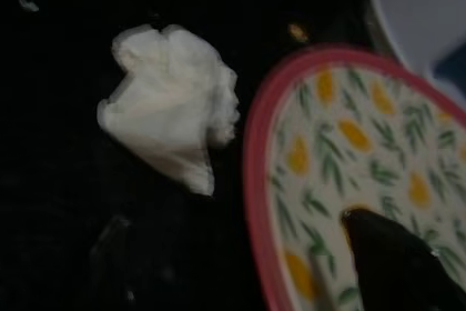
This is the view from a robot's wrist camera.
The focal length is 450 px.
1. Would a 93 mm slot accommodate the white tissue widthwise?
yes
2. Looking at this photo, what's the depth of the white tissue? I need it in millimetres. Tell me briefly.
From the viewpoint of this photo, the white tissue is 149 mm away.
